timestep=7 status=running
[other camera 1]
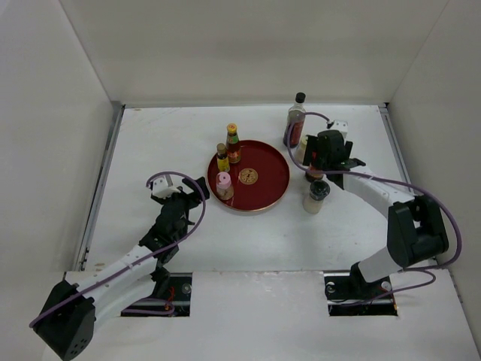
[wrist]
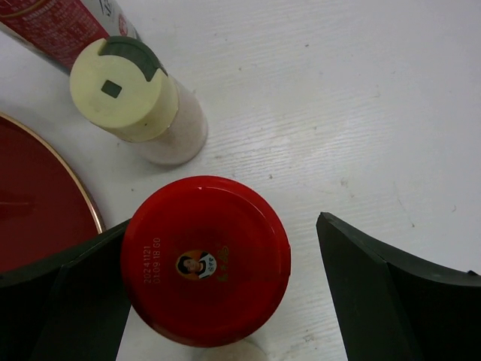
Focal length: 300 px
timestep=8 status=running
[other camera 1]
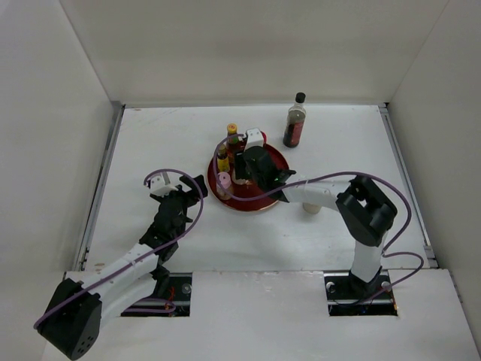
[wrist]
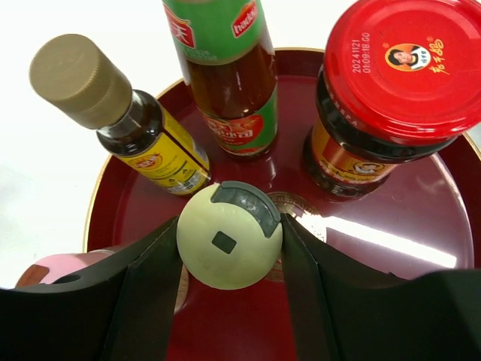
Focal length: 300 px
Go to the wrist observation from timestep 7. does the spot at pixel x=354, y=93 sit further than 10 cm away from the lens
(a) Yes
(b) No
a
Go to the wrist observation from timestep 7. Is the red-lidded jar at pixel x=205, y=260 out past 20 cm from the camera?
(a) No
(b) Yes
a
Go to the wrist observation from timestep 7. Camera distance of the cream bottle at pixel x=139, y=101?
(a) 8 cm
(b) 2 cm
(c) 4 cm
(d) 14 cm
d
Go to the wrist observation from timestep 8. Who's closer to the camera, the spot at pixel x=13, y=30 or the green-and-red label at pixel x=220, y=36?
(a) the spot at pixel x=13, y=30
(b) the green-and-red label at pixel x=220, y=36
b
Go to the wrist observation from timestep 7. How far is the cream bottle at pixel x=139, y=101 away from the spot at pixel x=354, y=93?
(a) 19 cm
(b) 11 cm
a
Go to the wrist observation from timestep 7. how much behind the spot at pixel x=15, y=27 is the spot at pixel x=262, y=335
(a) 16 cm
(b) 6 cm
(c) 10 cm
c
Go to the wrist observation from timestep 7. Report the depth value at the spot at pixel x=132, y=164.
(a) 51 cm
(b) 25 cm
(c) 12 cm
b
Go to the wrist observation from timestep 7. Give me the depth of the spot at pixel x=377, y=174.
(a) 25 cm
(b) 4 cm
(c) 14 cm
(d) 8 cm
a
